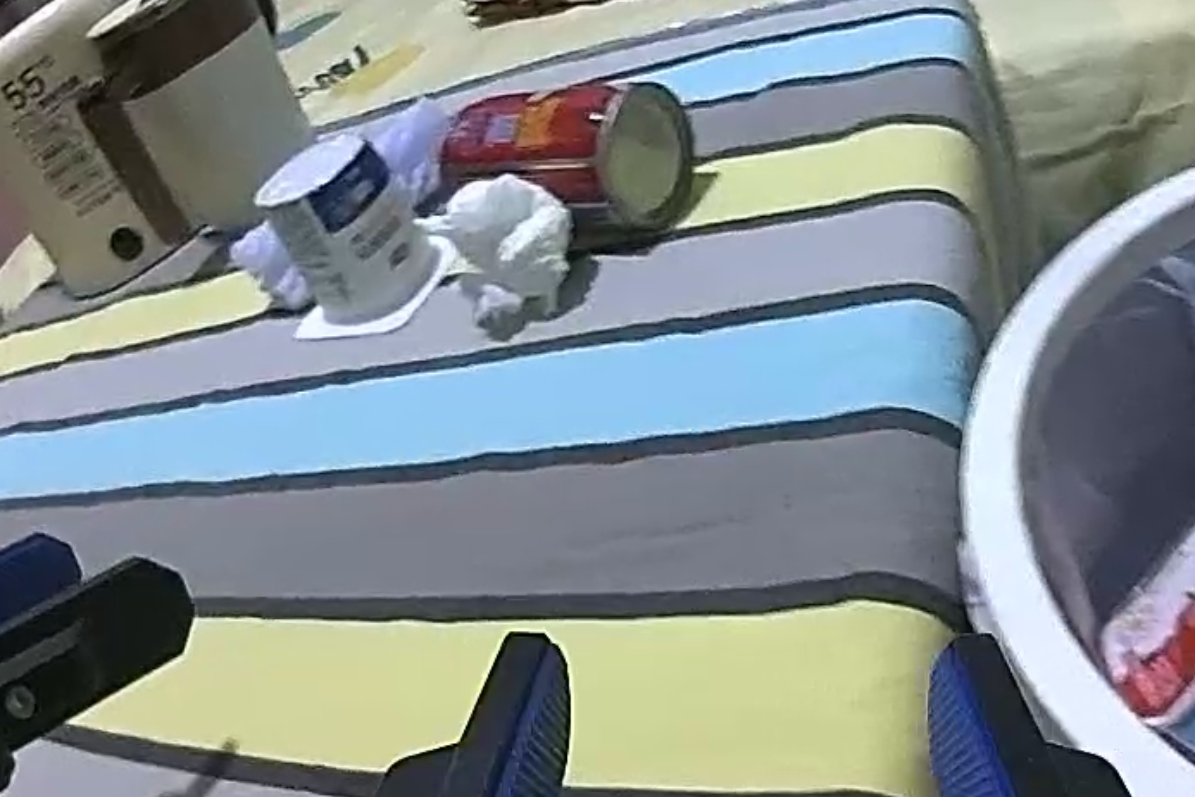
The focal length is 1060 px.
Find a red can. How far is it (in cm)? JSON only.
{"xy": [614, 149], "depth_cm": 33.9}
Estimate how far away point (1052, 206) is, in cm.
57.9
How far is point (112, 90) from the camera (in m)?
0.415
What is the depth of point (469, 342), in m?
0.347
